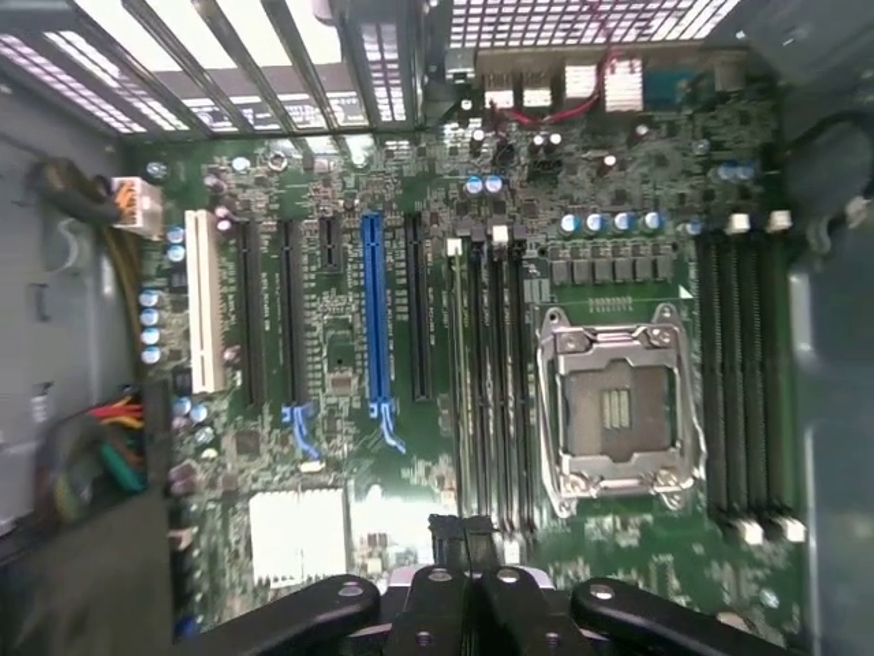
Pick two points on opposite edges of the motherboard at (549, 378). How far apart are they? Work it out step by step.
Physical span ≈ 30.1 cm
Edge pixels: (177, 399), (786, 366)
Span in pixels = √((786 − 177)² + (399 − 366)²) = 610 px
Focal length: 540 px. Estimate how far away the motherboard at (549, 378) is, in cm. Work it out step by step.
Distance = focal length × physical span / span in pixels = 540 × 30.1 / 610 = 26.6 cm
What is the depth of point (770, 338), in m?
0.266
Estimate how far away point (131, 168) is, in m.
0.262
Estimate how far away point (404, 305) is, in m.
0.264
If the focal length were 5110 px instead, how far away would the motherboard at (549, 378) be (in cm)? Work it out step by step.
Distance = focal length × physical span / span in pixels = 5110 × 30.1 / 610 = 252.1 cm
